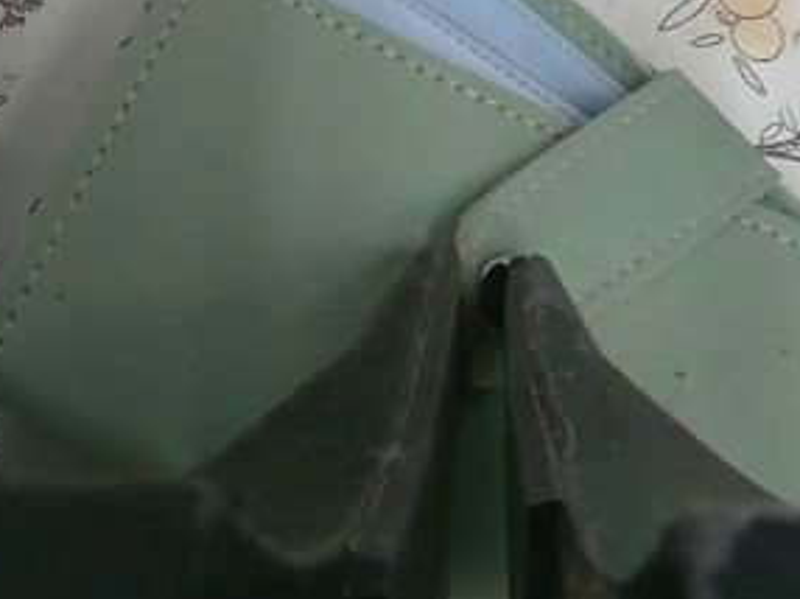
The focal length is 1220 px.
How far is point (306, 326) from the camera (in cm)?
14.6
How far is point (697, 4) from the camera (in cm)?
18.5
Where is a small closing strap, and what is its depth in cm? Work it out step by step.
Pixel: (608, 208)
Endpoints: (561, 140), (651, 272)
Span in the image = √((651 - 561)² + (272 - 140)²) = 160 px
Real span ≈ 2.1 cm
Depth = focal length · real span / span in the image = 1220 · 2.1 / 160 = 16.0 cm
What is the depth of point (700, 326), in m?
0.16
